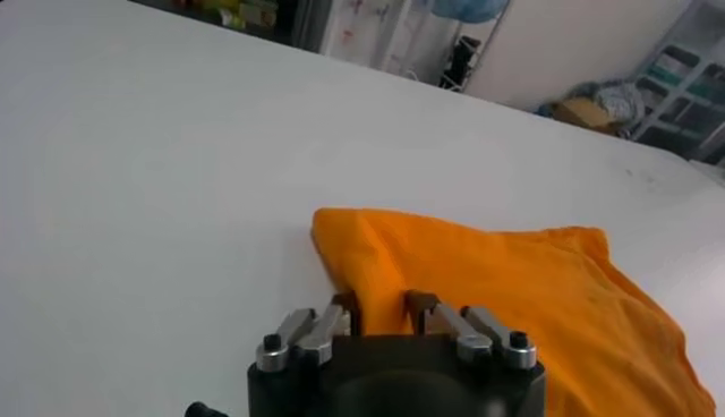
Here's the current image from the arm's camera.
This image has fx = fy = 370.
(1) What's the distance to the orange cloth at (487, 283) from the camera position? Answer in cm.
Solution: about 28.0 centimetres
